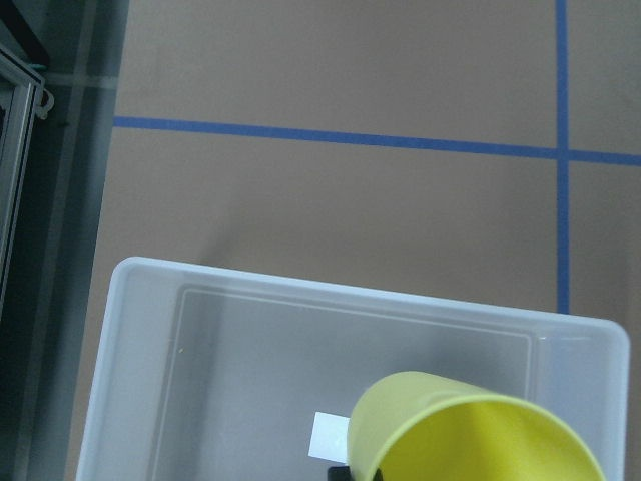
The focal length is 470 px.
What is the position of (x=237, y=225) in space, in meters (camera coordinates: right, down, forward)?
(-0.072, -0.015, 0.403)

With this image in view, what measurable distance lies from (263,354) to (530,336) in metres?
0.221

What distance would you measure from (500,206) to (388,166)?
0.336 feet

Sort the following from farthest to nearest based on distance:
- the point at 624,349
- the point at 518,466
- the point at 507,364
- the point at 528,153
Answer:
1. the point at 528,153
2. the point at 507,364
3. the point at 624,349
4. the point at 518,466

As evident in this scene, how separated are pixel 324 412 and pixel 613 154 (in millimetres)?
334

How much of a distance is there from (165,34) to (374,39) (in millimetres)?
190

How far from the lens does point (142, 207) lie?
40.5 cm

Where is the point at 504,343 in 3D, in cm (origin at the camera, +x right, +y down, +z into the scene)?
(15.2, 8.3, 38.5)

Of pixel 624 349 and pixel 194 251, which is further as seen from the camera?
pixel 194 251

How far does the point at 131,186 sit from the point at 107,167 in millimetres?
28

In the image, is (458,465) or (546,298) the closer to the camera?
(458,465)

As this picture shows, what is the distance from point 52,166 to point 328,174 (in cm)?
105.9

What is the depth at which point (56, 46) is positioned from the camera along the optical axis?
4.070 feet

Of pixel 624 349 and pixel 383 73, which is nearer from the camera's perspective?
pixel 624 349

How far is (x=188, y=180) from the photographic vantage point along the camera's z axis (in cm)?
40.8

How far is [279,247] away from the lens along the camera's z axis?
0.400m

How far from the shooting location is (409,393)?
219 millimetres

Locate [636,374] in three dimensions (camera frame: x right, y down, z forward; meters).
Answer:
(0.262, 0.109, 0.384)

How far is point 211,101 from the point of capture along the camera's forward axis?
16.42 inches

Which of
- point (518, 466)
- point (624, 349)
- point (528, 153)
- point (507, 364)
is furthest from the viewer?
point (528, 153)

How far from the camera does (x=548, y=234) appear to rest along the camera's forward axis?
399 mm

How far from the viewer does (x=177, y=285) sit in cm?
39.3

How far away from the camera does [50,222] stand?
1.173 metres
